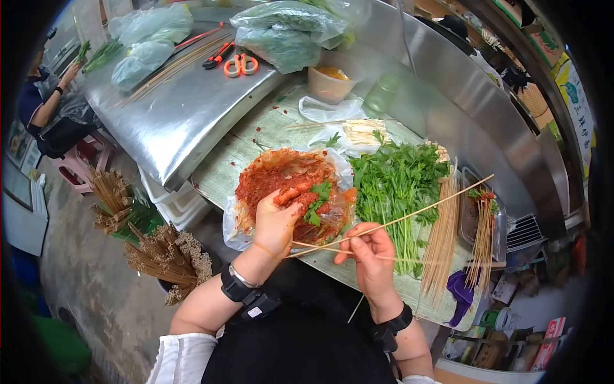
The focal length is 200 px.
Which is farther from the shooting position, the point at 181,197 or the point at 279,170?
the point at 181,197

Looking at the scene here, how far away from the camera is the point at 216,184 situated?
1.364 feet

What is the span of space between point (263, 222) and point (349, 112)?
410 millimetres

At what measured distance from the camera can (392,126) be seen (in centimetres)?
59.2

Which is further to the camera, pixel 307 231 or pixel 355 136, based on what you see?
pixel 355 136

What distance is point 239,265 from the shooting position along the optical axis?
0.266 m

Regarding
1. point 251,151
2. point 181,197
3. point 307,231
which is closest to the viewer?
point 307,231

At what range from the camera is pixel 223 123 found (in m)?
0.367

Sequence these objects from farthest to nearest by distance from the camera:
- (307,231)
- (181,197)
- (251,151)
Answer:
(181,197), (251,151), (307,231)

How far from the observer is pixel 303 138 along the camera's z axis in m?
0.500

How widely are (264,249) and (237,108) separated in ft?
0.974

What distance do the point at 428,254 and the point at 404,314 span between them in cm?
25.2

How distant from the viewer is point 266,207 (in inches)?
11.15

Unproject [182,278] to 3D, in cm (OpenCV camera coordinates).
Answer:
(-41.7, 29.9, 53.8)

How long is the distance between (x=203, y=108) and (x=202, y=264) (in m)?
0.434

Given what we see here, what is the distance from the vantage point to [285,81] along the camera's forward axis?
0.563 m

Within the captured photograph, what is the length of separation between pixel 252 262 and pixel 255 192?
0.499ft

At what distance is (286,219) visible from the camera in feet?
0.901

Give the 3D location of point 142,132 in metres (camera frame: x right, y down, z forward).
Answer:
(-0.343, -0.125, 0.301)

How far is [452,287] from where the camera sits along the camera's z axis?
40.0 centimetres

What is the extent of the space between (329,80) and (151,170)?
0.474 metres

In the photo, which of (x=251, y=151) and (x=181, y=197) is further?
(x=181, y=197)

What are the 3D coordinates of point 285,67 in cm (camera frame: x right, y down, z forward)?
(-4.4, -30.2, 41.1)
